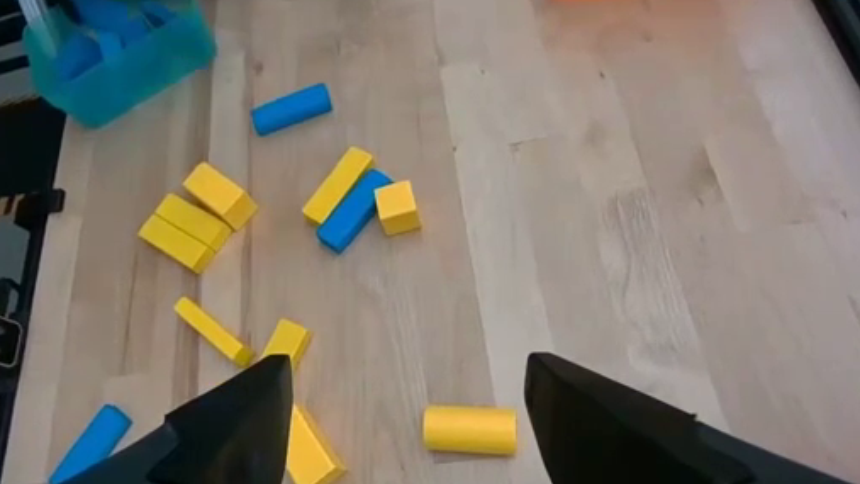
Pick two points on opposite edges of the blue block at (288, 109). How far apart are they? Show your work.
Real size ≈ 7.8 cm
Edges: (253, 123), (329, 95)
Size in pixels = √((329 - 253)² + (123 - 95)²) = 81 px
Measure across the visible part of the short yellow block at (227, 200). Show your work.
Real size ≈ 6.8 cm
Edges: (191, 171), (248, 217)
Size in pixels = √((248 - 191)² + (217 - 171)²) = 73 px
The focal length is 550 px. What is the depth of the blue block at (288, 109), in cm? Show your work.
Distance = focal length · real size / size in pixels = 550 · 7.8 / 81 = 53.0 cm
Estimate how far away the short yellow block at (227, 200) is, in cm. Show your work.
Distance = focal length · real size / size in pixels = 550 · 6.8 / 73 = 51.2 cm
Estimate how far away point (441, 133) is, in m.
0.483
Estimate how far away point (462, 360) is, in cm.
40.4
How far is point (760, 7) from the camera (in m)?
0.453
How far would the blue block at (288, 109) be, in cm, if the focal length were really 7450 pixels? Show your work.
Distance = focal length · real size / size in pixels = 7450 · 7.8 / 81 = 717.4 cm
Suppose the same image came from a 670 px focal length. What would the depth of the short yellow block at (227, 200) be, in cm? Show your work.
Distance = focal length · real size / size in pixels = 670 · 6.8 / 73 = 62.4 cm
